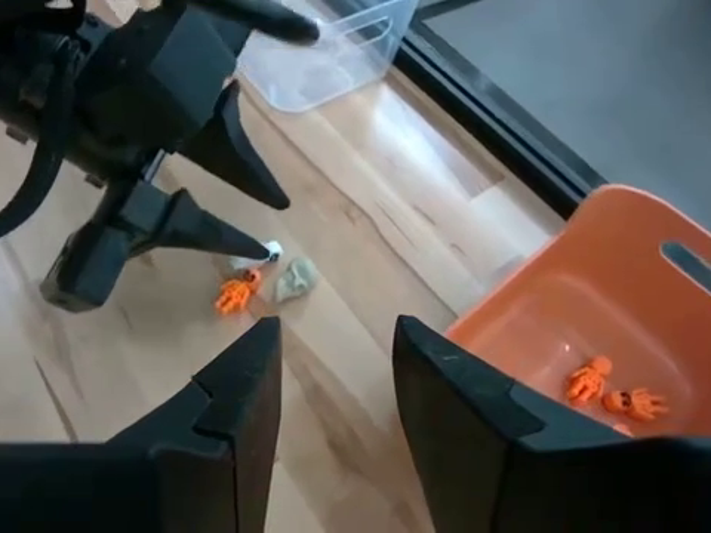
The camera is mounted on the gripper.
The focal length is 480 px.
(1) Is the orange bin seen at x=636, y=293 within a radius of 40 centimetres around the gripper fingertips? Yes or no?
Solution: Yes
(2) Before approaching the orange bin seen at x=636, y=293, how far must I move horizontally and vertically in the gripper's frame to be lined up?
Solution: Right 20.3 centimetres and down 7.0 centimetres
